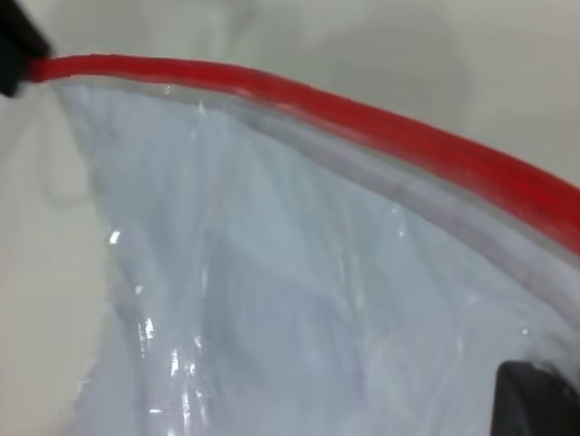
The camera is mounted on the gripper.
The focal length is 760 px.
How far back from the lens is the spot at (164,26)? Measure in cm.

42.6 cm

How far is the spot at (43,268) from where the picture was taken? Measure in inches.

17.2 in

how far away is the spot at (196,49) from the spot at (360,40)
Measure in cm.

11.3 cm

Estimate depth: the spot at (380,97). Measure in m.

0.306 m

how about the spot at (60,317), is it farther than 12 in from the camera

yep

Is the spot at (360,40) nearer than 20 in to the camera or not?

yep

